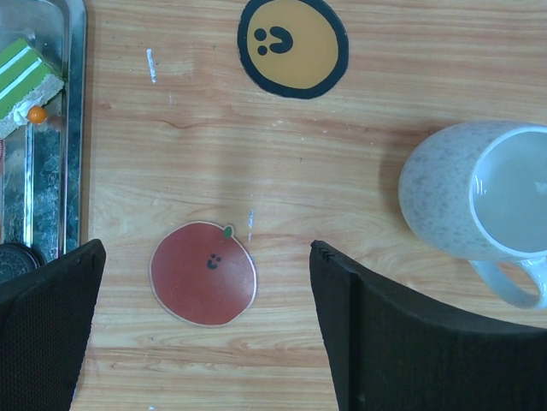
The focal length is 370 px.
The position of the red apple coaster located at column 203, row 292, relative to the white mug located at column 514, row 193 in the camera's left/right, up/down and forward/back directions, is 22.4 cm left, 7.9 cm down and 3.5 cm forward.
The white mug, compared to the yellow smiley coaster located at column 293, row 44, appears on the right side in the image.
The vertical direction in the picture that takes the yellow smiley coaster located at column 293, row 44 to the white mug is down.
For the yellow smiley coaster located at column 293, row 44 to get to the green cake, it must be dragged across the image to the left.
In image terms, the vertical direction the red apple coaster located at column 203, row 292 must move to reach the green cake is up.
